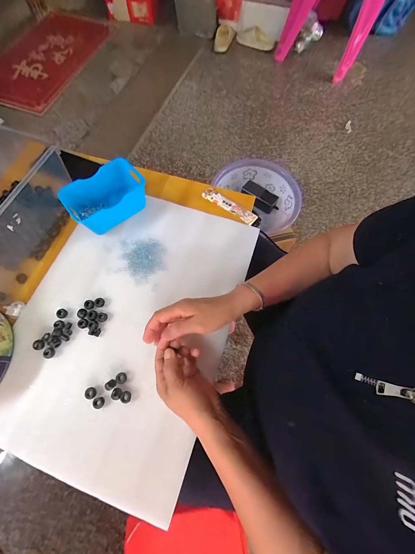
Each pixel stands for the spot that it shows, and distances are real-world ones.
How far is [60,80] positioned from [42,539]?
2.330 meters

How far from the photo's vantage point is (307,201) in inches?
45.47

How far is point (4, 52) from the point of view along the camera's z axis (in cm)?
145.1

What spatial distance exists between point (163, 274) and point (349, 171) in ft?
4.017

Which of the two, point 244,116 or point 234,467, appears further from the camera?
point 244,116

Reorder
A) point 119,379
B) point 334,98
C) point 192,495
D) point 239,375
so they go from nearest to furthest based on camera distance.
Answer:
point 119,379, point 192,495, point 239,375, point 334,98

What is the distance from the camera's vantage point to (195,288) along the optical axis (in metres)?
0.473

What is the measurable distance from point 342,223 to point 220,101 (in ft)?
3.515

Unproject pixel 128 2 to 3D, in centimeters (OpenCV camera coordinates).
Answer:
(-52.7, -180.8, 155.9)

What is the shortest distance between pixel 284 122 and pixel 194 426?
1.558m

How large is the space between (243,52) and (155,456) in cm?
218.6

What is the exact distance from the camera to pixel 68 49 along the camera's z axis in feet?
4.903

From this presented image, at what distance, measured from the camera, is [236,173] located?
854mm

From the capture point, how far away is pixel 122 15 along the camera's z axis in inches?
64.68

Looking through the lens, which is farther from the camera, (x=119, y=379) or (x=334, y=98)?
(x=334, y=98)

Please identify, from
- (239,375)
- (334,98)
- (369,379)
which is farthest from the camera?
(334,98)

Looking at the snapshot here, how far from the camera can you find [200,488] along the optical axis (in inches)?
17.26

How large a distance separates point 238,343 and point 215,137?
1096mm

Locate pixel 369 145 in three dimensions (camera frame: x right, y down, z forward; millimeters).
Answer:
(852, -688, 1278)

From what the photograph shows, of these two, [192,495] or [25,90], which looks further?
[25,90]

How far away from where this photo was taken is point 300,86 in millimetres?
1611

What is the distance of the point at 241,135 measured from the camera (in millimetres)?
1315

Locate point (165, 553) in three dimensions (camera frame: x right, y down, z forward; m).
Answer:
(-0.092, 0.591, 0.501)
